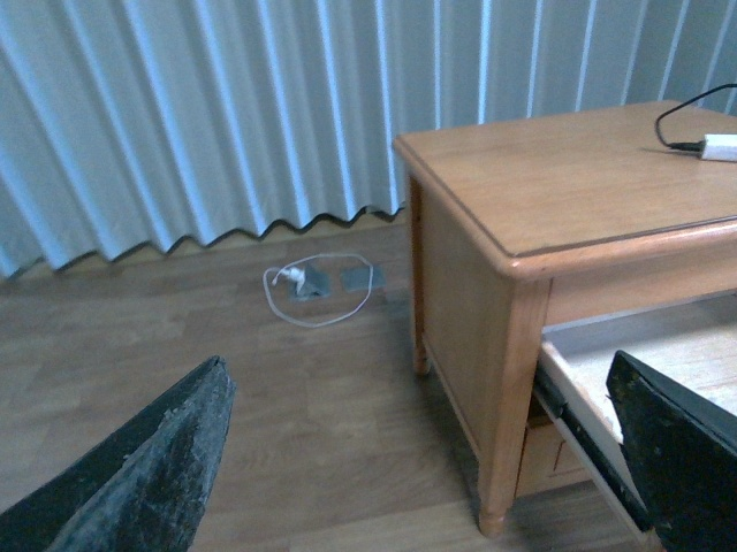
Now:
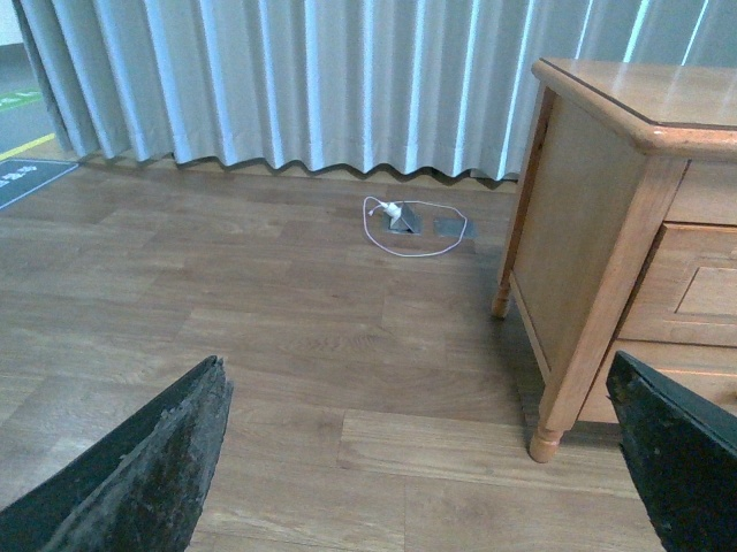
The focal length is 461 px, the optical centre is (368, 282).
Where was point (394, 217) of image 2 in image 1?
[299, 283]
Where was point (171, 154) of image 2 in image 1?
[41, 259]
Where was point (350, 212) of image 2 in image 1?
[253, 285]
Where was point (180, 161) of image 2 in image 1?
[55, 265]
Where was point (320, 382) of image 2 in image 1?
[256, 509]
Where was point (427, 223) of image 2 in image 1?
[334, 279]
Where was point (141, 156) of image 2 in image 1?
[7, 270]
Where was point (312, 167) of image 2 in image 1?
[204, 240]
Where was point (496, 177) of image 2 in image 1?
[391, 212]
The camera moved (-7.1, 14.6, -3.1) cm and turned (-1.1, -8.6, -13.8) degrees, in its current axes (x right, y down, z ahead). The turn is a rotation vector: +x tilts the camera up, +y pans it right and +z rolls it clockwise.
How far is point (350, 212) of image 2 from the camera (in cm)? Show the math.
Same point in image 1: (253, 285)
Lens distortion: small
With the camera's turn undone = (253, 285) rotated by (1.1, 8.6, 13.8) degrees = (327, 258)
Shift in y = 258 - 212 = 46 px
Pixels from centre = 258 - 282 = -24 px
Depth = (focal length * move down - pixels from centre * move ahead) / shift = (461 * 14.6 - (-24) * (-3.1)) / 46 = (6730.6 - 74.4) / 46 = 6656.2 / 46 = 144.7 cm
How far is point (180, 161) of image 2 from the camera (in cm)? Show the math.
Same point in image 1: (55, 265)
Lens distortion: small
With the camera's turn undone = (55, 265) rotated by (1.1, 8.6, 13.8) degrees = (159, 198)
Shift in y = 198 - 161 = 37 px
Pixels from centre = 198 - 282 = -84 px
Depth = (focal length * move down - pixels from centre * move ahead) / shift = (461 * 14.6 - (-84) * (-3.1)) / 37 = (6730.6 - 260.4) / 37 = 6470.2 / 37 = 174.9 cm
